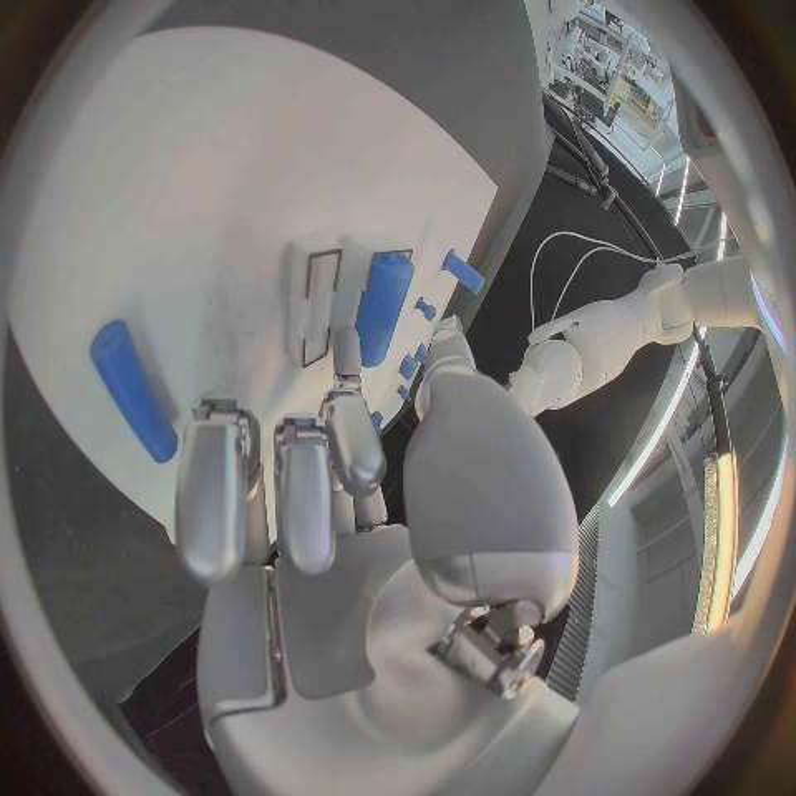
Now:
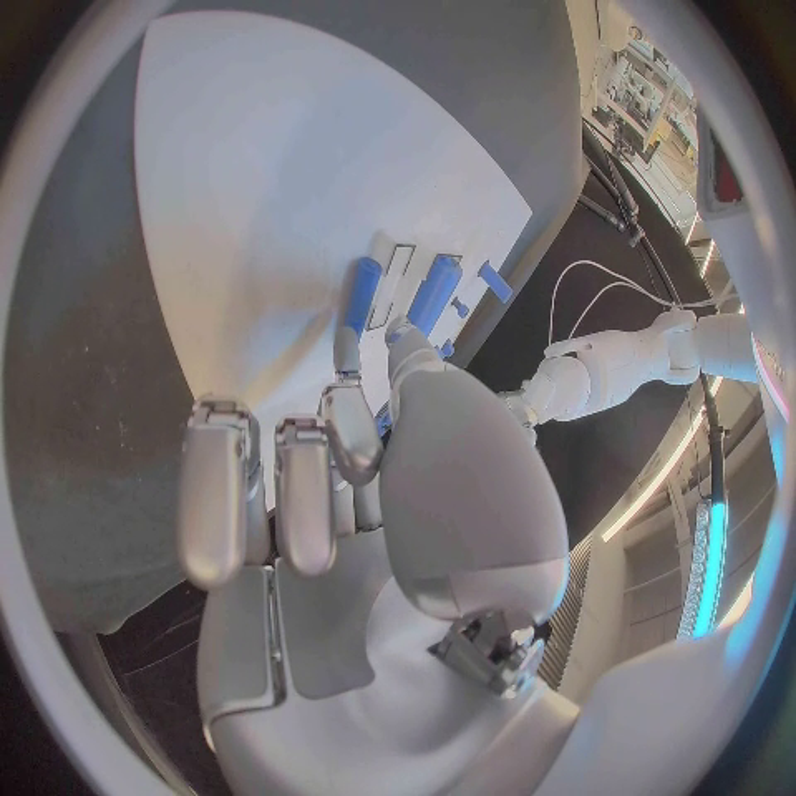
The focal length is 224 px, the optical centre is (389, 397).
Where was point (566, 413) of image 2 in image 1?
[559, 401]
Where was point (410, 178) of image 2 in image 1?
[319, 163]
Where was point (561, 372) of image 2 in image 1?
[548, 358]
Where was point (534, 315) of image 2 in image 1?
[513, 300]
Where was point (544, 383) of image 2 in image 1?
[531, 376]
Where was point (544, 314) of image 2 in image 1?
[523, 298]
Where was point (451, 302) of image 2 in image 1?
[414, 306]
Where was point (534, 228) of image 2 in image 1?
[502, 206]
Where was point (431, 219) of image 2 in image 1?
[365, 211]
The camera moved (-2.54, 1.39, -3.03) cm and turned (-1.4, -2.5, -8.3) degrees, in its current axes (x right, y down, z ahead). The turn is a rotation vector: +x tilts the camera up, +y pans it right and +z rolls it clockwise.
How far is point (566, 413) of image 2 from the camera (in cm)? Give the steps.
Match in image 1: (559, 401)
Lens distortion: too large to triangulate
Depth ~ 31.6 cm
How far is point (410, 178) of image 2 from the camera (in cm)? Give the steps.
Match in image 1: (319, 163)
Lens distortion: too large to triangulate
Depth ~ 9.9 cm
